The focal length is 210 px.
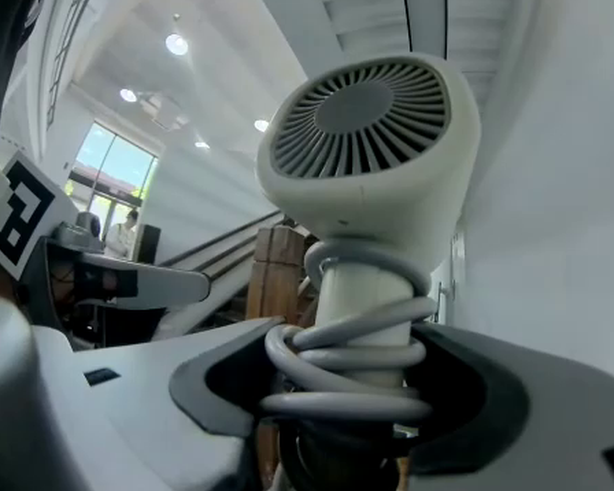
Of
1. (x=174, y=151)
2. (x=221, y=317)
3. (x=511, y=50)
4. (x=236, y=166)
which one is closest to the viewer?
(x=511, y=50)

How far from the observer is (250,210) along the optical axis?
2.79m

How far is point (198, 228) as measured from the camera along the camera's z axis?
6.770ft

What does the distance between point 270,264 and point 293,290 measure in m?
0.16

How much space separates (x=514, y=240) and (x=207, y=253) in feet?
8.94

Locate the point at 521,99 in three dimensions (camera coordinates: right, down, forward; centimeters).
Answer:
(128.7, -86.3, 61.9)

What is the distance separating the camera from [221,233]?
2346 millimetres

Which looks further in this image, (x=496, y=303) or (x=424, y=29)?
(x=496, y=303)

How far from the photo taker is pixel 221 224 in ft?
7.68

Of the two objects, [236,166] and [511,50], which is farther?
[236,166]

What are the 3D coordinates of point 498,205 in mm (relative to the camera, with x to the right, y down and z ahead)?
(1618, -295, 1257)

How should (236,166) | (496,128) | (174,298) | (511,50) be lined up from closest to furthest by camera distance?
(174,298), (511,50), (496,128), (236,166)

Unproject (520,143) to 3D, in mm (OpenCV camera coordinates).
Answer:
(1360, -623, 771)

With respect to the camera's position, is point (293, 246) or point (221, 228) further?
point (221, 228)

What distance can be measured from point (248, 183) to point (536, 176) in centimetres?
299.7

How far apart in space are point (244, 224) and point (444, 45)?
2.67m

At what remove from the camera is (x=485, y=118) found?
4.041ft

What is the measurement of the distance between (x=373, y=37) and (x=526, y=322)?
84.14 inches

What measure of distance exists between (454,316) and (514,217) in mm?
2767

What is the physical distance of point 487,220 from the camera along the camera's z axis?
5.050ft

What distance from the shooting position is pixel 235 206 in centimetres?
253.6

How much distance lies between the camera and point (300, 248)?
951mm

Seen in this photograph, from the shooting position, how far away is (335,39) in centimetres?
93.0
